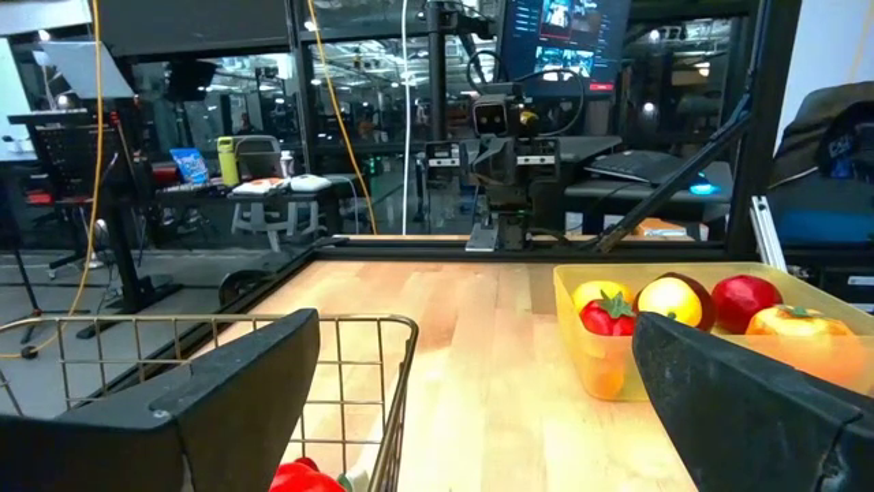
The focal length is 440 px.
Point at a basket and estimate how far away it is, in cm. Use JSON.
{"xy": [342, 412], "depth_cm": 35.7}
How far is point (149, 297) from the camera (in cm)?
261.4
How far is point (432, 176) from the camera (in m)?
0.64
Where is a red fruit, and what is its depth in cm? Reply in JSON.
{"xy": [744, 294], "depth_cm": 39.9}
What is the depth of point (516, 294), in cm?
62.6
